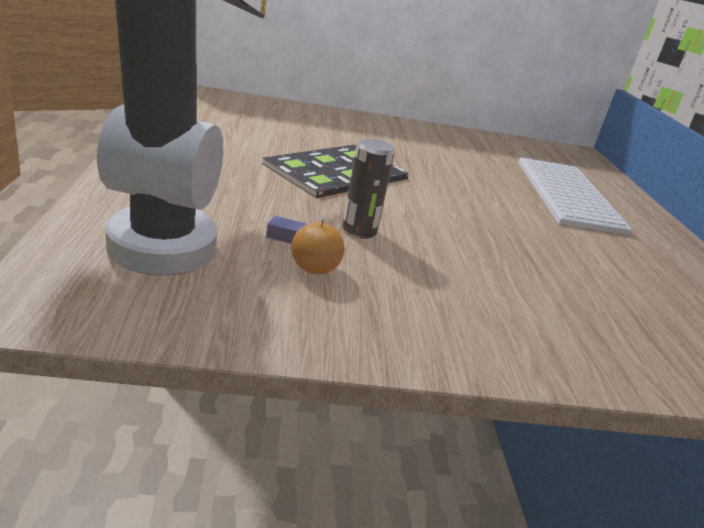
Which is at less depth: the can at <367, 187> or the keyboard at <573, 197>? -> the can
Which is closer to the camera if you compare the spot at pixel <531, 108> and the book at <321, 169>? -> the book at <321, 169>
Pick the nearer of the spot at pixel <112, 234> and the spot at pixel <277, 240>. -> the spot at pixel <112, 234>
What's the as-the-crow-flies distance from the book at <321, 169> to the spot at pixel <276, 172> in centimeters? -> about 8 cm
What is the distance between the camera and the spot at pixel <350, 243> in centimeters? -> about 84 cm
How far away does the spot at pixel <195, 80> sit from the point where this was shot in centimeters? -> about 62 cm
